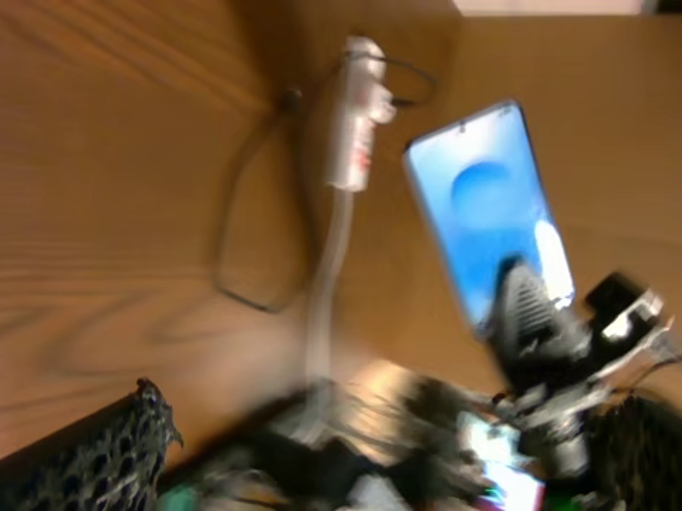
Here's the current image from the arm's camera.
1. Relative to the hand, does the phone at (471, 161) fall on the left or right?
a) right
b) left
a
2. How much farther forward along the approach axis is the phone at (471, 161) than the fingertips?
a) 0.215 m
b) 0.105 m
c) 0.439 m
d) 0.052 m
a
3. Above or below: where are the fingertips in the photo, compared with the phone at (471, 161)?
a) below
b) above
a
